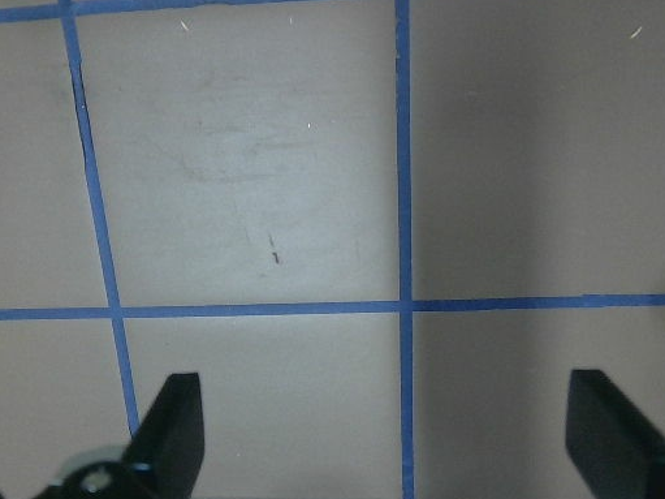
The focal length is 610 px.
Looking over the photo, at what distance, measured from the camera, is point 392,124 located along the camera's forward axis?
44.2 centimetres

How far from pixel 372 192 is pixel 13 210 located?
284 mm

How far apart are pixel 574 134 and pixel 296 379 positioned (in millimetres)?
293

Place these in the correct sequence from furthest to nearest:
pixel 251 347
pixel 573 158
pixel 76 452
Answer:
pixel 76 452 → pixel 251 347 → pixel 573 158

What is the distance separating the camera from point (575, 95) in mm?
427

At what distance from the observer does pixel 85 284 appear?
50.1 cm

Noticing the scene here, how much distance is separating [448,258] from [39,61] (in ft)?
1.11

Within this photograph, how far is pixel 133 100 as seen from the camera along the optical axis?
17.69 inches

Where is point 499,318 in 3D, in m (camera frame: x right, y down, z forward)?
(0.133, 0.055, 0.486)

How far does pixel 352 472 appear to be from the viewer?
54.3cm

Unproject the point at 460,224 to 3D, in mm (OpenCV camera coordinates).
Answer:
(97, -19, 464)

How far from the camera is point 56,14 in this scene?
1.420 ft

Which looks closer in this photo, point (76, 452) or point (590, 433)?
point (590, 433)

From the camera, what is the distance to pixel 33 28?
437 mm

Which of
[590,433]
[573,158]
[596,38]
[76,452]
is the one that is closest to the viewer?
[590,433]

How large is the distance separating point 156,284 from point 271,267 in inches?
3.76

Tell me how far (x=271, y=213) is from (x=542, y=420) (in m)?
0.28

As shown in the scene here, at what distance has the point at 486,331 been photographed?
0.49 meters

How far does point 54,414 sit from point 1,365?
0.06 meters

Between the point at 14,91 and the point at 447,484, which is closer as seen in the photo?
the point at 14,91

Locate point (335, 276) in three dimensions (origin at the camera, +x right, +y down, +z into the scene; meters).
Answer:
(0.002, 0.022, 0.484)

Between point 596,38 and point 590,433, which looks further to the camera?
point 596,38

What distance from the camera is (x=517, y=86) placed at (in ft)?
1.40
